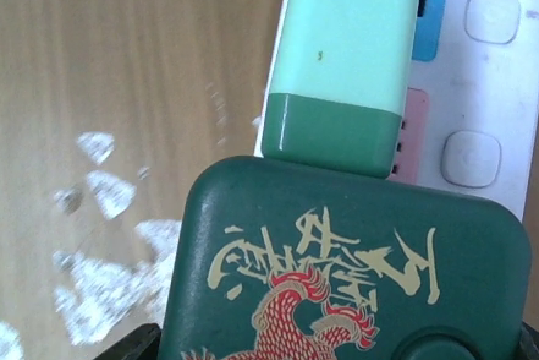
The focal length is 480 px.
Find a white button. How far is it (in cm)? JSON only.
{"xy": [473, 154], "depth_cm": 13.4}
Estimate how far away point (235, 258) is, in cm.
7.3
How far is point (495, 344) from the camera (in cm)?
7.2
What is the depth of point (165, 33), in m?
0.164
